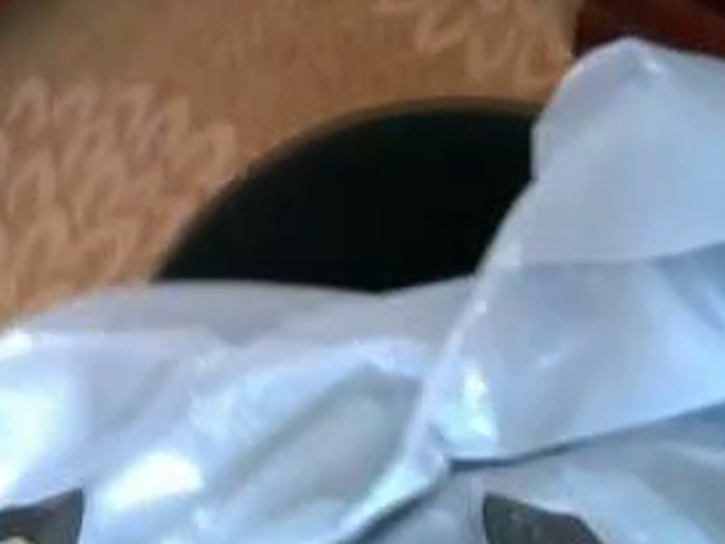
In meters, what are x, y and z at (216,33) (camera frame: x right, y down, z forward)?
(-0.128, -0.156, 0.736)

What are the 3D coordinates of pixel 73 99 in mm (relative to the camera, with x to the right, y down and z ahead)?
(-242, -109, 692)

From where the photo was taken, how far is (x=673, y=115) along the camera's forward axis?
245 millimetres

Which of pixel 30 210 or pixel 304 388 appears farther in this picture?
pixel 30 210

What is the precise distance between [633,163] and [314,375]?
93 millimetres

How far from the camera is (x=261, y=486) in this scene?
0.700ft

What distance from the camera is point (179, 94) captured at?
698 mm

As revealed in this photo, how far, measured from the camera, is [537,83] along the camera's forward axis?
0.700 m

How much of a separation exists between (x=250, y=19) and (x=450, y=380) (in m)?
0.571

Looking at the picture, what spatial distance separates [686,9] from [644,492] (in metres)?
0.471

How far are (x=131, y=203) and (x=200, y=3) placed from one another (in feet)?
0.605

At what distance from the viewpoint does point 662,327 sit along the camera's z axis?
23.2 centimetres

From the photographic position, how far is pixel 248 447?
216 mm

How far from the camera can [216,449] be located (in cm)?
21.5

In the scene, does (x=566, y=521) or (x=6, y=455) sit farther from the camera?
(x=6, y=455)

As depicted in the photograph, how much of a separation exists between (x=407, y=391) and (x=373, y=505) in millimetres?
25

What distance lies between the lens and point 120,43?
2.395 feet

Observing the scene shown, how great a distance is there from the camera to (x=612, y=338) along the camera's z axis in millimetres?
228

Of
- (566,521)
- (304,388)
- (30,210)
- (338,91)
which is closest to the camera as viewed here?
(566,521)

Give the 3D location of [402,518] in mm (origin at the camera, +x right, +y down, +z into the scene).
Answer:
(9, 44, 213)

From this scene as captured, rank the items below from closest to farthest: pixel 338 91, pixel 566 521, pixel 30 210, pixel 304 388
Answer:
pixel 566 521, pixel 304 388, pixel 30 210, pixel 338 91
